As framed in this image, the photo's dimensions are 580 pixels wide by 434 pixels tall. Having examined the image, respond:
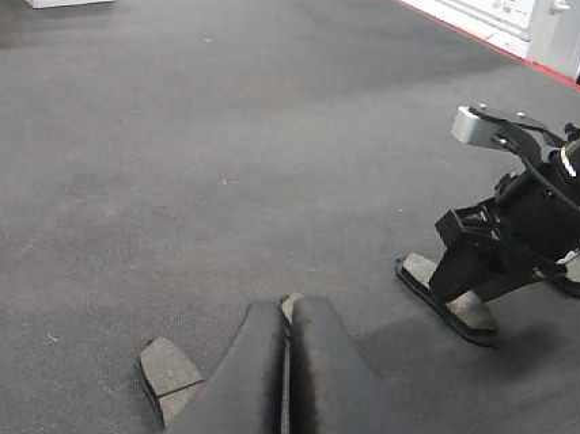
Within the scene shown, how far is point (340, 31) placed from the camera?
112.1 centimetres

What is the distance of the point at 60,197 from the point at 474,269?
37.9 cm

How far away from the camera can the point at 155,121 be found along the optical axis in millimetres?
773

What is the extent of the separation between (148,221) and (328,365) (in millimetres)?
534

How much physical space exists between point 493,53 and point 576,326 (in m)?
0.663

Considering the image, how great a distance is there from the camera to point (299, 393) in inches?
4.17

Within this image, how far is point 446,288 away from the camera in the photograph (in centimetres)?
51.6

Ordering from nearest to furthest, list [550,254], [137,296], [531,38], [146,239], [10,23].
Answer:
[550,254] → [137,296] → [146,239] → [10,23] → [531,38]

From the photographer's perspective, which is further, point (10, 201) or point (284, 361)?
point (10, 201)

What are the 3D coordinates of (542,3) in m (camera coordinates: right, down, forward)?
(0.407, -0.345, 1.068)

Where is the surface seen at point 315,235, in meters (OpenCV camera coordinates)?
(0.024, 0.017, 0.620)

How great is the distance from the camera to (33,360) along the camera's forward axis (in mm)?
467

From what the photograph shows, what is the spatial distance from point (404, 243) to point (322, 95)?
1.085ft

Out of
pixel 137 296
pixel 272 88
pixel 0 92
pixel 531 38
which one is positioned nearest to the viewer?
pixel 137 296

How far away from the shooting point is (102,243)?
578 mm

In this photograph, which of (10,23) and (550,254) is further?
(10,23)

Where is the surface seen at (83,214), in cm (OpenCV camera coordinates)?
(-18.7, -0.2, 61.0)

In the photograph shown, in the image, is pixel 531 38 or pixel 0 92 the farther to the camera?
pixel 531 38

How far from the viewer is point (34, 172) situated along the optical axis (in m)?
0.658

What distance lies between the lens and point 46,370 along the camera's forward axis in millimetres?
460

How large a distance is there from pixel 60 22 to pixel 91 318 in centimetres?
66.2

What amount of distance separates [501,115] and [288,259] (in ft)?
0.706

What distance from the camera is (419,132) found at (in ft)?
2.708
